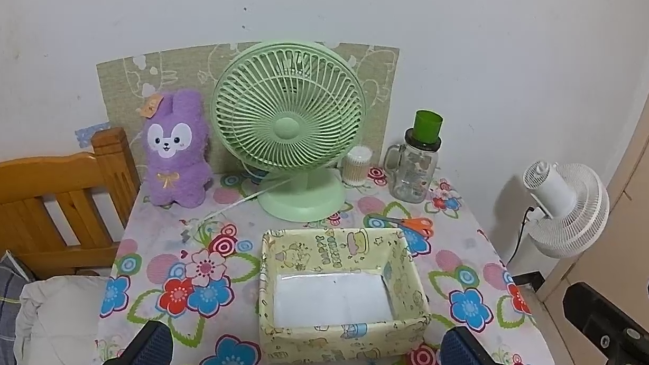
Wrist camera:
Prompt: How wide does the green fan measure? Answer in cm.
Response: 21.6 centimetres

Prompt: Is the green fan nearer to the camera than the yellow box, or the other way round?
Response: The green fan.

